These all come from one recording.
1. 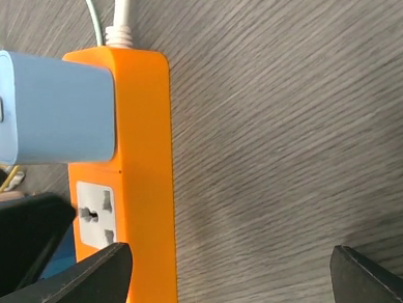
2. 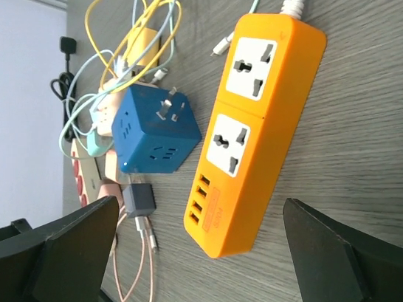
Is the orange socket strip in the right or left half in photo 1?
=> Left
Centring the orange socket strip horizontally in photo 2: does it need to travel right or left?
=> Left
